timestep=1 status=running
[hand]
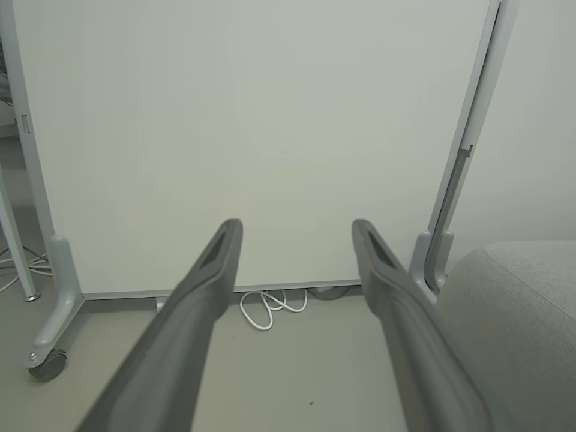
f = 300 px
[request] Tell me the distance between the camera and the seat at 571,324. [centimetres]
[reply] 38.9 cm
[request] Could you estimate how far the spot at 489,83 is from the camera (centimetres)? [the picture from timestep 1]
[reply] 69.1 cm
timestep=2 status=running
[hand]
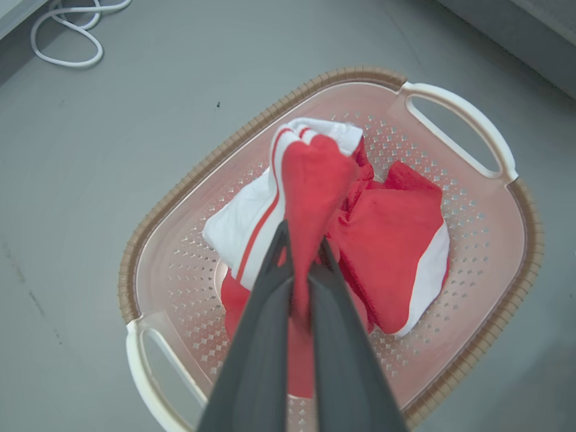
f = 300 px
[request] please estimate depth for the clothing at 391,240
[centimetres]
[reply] 25.6 cm
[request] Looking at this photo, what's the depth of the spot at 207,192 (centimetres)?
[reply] 26.4 cm
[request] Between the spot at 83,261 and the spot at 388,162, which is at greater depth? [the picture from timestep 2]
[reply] The spot at 83,261
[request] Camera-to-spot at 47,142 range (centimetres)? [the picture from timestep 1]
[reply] 61.6 cm
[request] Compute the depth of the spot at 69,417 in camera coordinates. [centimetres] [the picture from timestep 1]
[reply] 56.9 cm
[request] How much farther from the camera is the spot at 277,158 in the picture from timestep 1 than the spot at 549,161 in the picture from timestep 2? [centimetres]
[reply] 34.3 cm
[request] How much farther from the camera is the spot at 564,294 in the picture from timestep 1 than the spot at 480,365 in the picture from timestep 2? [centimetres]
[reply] 10.5 cm
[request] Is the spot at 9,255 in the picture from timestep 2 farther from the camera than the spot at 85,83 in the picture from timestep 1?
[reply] No
